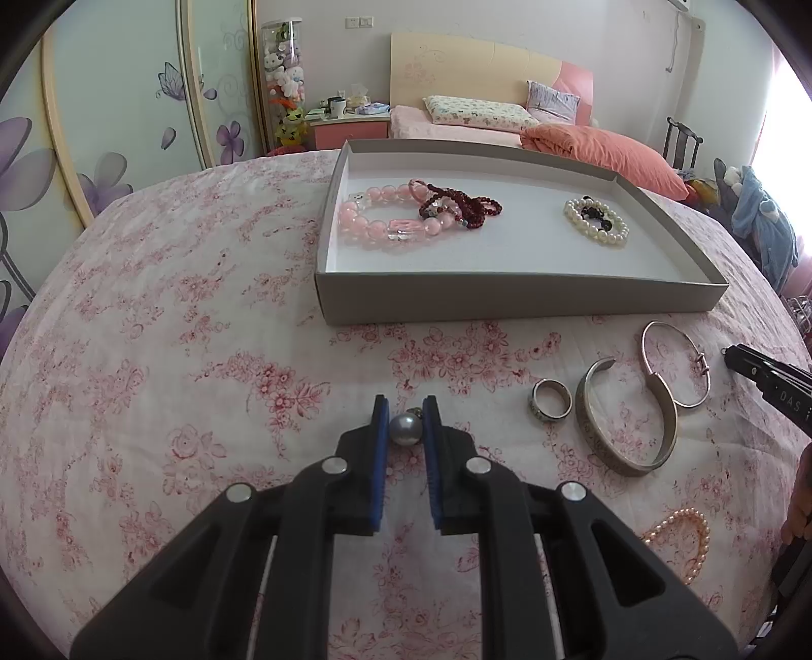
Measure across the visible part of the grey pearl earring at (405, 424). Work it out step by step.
Real size ≈ 1.4 cm
Edges: (405, 411), (406, 445)
Apparent size = √((406 − 405)² + (445 − 411)²) = 34 px
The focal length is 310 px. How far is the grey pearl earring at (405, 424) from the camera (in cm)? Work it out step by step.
Depth = focal length × real size ÷ apparent size = 310 × 1.4 ÷ 34 = 12.8 cm
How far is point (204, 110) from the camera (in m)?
0.941
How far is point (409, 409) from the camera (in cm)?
12.9
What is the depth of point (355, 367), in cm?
14.3
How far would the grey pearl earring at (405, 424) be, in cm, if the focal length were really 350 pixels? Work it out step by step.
Depth = focal length × real size ÷ apparent size = 350 × 1.4 ÷ 34 = 14.4 cm
